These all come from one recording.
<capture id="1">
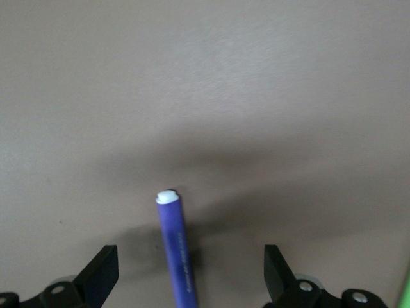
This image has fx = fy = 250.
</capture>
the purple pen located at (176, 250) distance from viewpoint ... 16.6 centimetres.
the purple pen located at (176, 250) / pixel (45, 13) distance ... 16.8 centimetres.
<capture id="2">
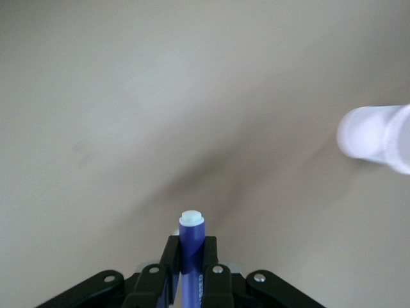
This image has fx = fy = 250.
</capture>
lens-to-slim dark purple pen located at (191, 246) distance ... 14.9 centimetres.
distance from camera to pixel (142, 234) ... 37.2 centimetres.
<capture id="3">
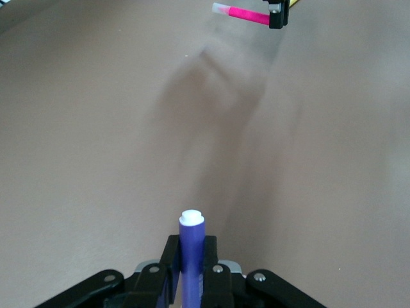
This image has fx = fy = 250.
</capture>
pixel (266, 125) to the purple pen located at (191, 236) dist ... 31.1 centimetres.
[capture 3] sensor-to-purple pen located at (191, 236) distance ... 14.6 centimetres.
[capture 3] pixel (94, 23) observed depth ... 42.7 centimetres.
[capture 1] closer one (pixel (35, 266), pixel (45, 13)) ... Pixel (45, 13).
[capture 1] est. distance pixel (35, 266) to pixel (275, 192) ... 18.5 centimetres.
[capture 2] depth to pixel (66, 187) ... 34.2 centimetres.
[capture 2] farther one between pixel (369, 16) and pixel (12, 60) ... Pixel (369, 16).
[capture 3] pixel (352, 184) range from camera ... 40.8 centimetres.
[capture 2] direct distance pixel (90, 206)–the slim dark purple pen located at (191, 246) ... 25.7 centimetres.
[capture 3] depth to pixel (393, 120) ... 49.3 centimetres.
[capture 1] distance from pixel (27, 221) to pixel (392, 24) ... 26.6 centimetres.
